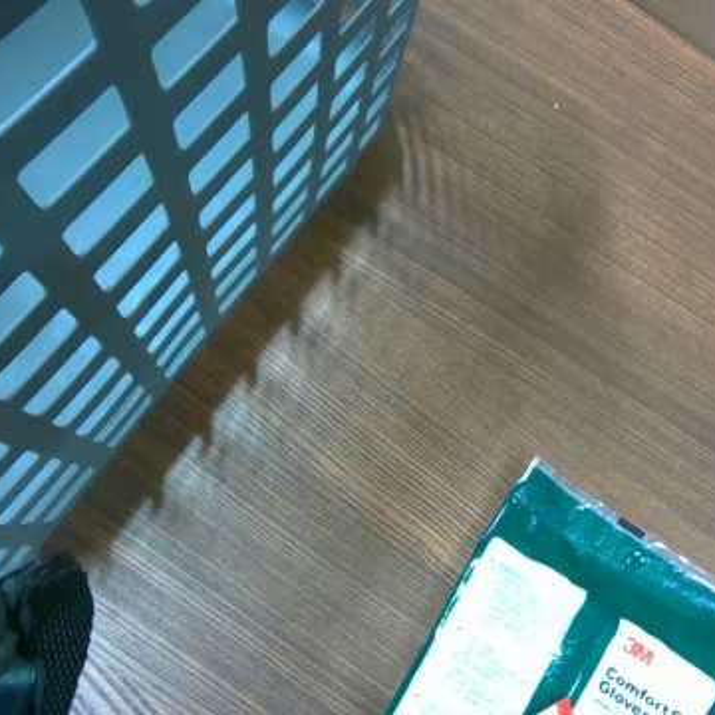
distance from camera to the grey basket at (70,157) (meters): 0.13
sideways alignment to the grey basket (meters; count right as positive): -0.07
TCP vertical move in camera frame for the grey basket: up
